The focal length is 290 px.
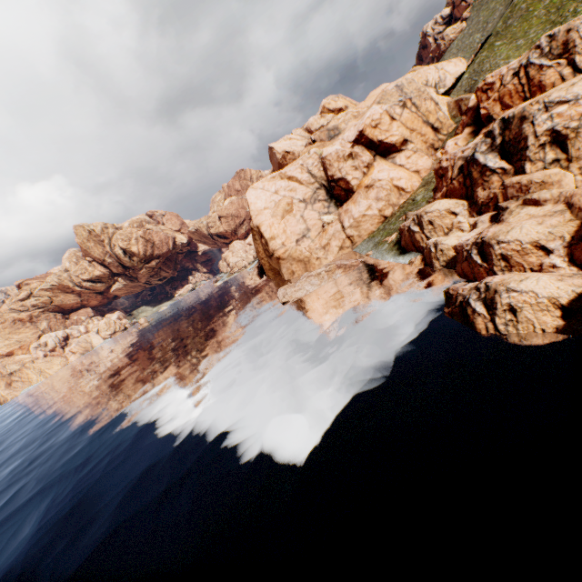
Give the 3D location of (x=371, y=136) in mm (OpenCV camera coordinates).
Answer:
(15271, -29249, 55219)

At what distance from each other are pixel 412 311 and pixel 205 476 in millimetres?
17645

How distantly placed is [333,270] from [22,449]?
48272 millimetres

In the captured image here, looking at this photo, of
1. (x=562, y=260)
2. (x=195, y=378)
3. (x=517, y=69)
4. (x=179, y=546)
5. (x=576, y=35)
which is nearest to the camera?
(x=179, y=546)

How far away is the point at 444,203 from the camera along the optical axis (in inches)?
1149

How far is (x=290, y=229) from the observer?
193 feet

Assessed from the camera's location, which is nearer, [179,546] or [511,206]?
[179,546]

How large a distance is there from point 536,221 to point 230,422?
943 inches

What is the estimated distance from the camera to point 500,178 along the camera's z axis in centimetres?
2408

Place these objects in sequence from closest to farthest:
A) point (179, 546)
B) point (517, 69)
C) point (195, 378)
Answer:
point (179, 546) < point (195, 378) < point (517, 69)

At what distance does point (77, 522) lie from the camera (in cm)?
1853

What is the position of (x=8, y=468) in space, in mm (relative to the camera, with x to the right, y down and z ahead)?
(-33506, 21096, 34531)

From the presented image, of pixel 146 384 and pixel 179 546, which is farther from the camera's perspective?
pixel 146 384

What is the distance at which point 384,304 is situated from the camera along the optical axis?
83.9 feet

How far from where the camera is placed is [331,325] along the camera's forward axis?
88.6 ft

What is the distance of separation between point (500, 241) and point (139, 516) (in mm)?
27172

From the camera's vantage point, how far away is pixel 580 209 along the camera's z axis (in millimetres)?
16750

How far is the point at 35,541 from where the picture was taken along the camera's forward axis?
18828 millimetres

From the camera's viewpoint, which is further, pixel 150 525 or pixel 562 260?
pixel 562 260

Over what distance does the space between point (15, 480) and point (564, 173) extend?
184 feet

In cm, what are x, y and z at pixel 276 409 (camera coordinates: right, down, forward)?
(-92, 777, 1906)

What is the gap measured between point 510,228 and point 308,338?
55.9 ft

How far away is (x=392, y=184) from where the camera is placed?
51.5 m
